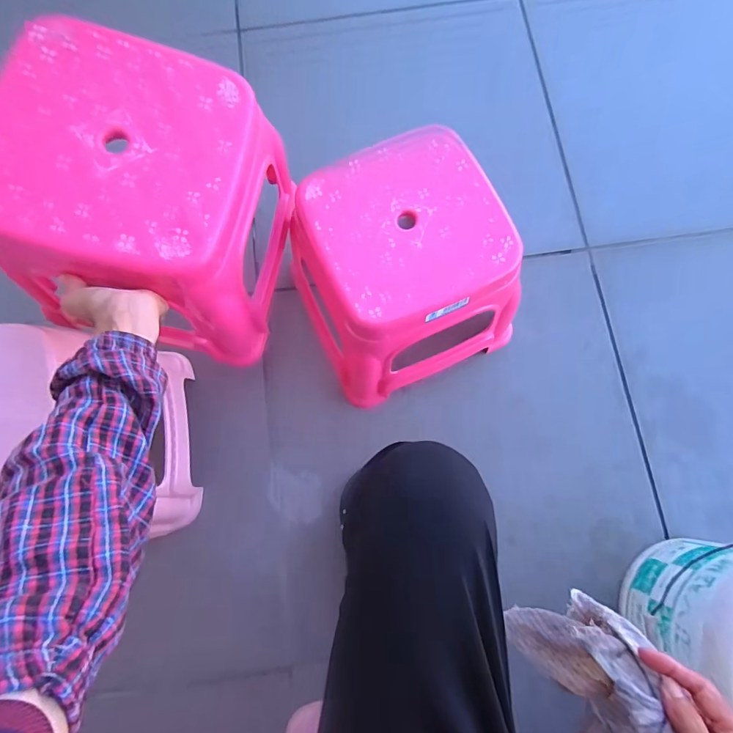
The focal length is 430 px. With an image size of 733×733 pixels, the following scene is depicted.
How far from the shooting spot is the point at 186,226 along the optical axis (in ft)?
1.344

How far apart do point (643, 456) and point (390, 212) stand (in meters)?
0.553

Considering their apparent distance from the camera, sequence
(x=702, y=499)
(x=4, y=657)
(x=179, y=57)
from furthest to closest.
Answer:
(x=702, y=499) → (x=179, y=57) → (x=4, y=657)

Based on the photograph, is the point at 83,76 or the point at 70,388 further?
the point at 83,76

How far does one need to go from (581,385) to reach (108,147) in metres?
0.718

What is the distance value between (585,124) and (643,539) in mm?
732

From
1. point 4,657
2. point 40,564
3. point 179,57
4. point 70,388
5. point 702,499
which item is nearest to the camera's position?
point 4,657

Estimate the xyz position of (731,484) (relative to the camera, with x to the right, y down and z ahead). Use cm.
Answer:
(58.0, 18.7, 68.2)

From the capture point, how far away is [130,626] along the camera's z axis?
62.6cm

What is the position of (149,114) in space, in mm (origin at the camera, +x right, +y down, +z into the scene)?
(-208, -242, 412)

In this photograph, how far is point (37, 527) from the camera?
24.2 cm

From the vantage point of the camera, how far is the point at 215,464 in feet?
2.334

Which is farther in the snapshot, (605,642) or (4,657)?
(605,642)

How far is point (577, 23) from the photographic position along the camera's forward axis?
2.718ft

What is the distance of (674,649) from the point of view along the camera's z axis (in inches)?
19.95

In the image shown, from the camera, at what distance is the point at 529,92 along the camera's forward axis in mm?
830

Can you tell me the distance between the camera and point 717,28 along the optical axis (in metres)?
0.769

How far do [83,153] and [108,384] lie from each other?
0.229 metres

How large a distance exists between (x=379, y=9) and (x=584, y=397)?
883 millimetres

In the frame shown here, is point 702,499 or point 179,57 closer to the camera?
point 179,57

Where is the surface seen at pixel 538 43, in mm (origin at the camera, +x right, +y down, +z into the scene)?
(334, -628, 834)

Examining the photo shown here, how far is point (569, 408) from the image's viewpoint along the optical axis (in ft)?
2.346

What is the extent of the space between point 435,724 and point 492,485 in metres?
0.499
